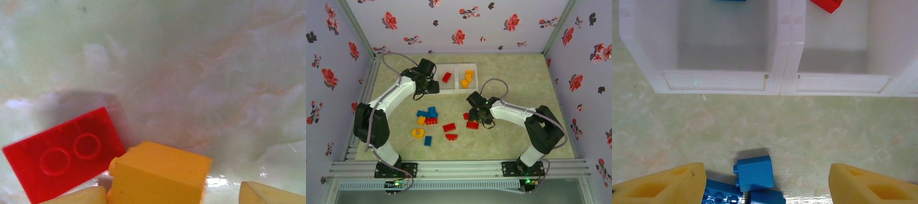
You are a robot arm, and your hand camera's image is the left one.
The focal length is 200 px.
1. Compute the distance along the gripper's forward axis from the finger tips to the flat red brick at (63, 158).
About 1.2 cm.
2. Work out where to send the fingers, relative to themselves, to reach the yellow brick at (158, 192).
0.6 cm to the left / 0.8 cm up / 0.7 cm back.
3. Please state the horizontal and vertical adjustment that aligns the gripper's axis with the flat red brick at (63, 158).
5.4 cm to the left / 1.0 cm up.
